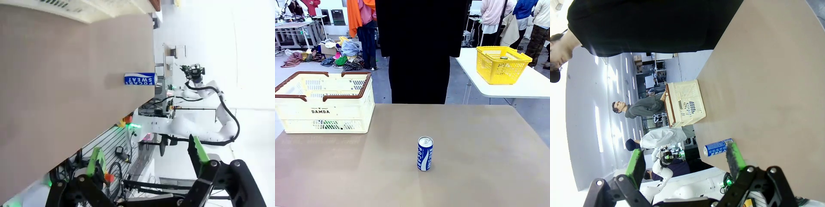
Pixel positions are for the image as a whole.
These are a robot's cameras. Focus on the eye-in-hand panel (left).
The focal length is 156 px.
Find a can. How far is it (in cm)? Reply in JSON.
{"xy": [140, 78], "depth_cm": 61.4}
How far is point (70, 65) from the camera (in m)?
0.34
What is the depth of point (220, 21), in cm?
351.6
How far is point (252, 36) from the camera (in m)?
3.26
